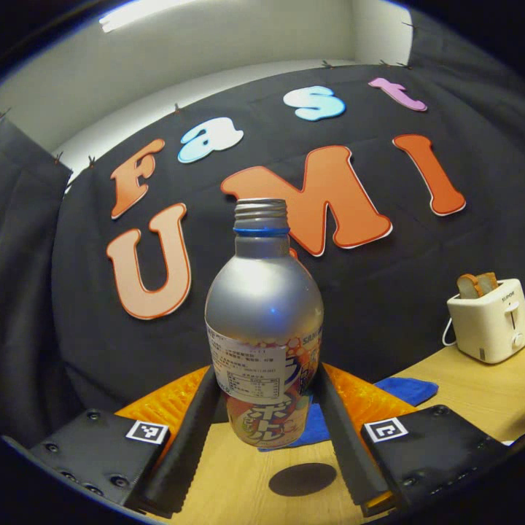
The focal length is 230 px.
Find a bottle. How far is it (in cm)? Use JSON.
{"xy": [263, 312], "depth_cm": 9.6}
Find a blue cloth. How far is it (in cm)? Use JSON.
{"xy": [412, 391], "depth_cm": 31.4}
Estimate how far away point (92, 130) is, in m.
1.090
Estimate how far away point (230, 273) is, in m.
0.107
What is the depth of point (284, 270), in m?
0.104
